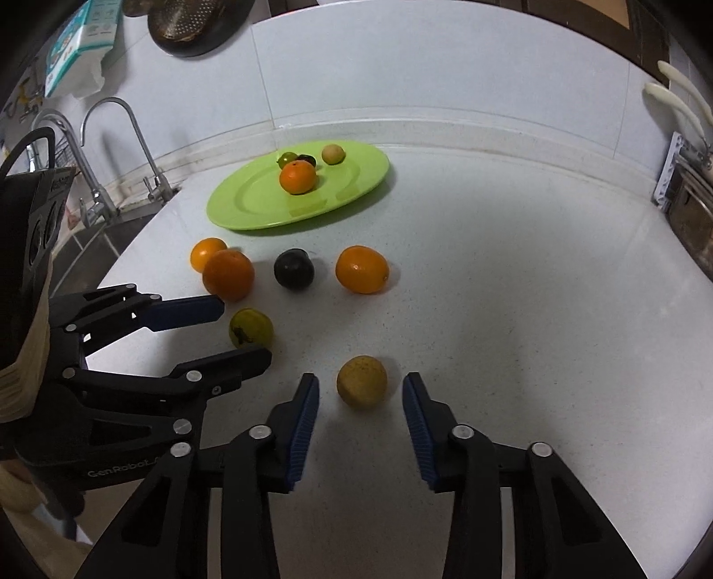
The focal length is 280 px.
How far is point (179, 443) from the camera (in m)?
0.063
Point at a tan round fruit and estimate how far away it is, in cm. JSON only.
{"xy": [362, 381], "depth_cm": 12.5}
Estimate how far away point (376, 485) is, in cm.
11.1
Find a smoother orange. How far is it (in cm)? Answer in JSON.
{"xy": [362, 268], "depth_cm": 16.8}
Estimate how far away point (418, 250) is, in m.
0.207
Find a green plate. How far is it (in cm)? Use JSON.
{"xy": [251, 200], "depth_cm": 28.5}
